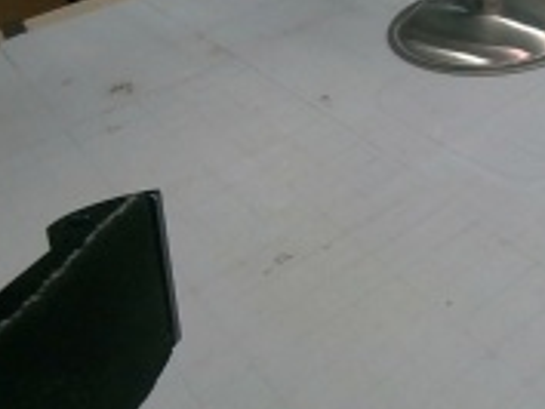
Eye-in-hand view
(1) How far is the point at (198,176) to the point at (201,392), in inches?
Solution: Somewhere around 5.9 in.
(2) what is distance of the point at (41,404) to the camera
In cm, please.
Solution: It's roughly 6.6 cm from the lens.
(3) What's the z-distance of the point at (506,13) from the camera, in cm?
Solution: Roughly 44.3 cm from the viewpoint.
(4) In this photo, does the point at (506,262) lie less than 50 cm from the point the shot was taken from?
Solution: yes
